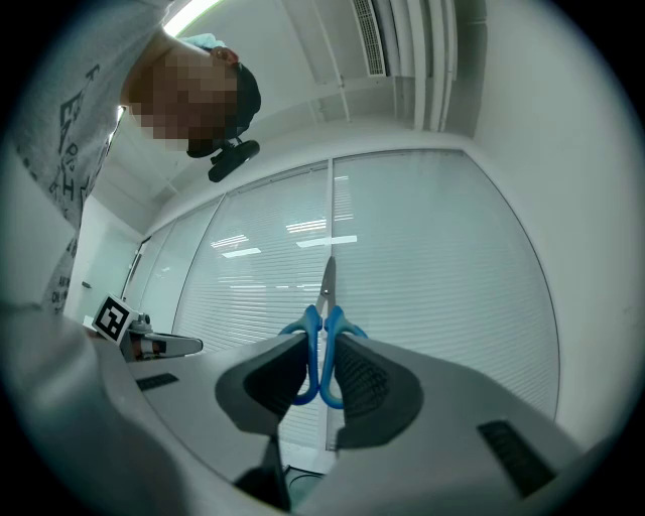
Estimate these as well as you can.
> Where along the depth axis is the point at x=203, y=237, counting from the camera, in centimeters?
108.9 cm
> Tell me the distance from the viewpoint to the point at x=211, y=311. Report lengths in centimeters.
72.2 cm
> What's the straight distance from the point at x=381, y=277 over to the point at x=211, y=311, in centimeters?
91.2 cm
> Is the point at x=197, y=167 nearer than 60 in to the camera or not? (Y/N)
N
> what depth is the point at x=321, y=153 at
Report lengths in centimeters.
117.5 cm
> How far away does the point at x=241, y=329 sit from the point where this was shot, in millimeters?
632 mm
